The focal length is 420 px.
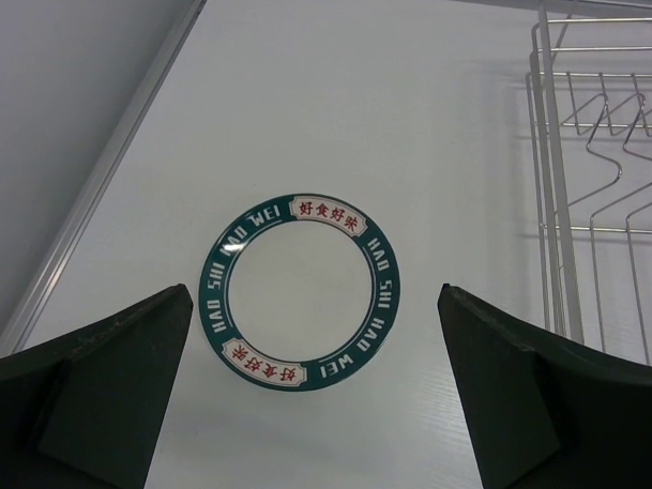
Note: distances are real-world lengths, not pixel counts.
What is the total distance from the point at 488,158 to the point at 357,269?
17.6cm

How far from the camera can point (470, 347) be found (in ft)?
0.390

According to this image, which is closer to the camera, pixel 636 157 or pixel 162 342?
pixel 162 342

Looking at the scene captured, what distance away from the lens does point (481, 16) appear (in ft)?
1.617

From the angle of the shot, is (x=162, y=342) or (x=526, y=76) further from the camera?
(x=526, y=76)

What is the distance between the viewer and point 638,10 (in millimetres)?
477

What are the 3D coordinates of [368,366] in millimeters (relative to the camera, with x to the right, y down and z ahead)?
(36, 104, 357)

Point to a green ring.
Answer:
(214, 295)

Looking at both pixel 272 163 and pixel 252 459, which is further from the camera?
pixel 272 163

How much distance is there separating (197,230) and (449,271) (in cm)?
24.9

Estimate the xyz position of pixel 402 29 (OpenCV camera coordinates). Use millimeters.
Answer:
(91, -258, 499)

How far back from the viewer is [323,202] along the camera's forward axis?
41.2 centimetres

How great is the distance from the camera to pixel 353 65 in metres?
0.485

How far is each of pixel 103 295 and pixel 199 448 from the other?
0.177 meters

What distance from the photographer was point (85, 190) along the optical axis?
470 mm

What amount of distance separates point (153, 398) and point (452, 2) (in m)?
0.554

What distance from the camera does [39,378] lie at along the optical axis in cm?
7.4

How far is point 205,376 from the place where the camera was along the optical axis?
369mm
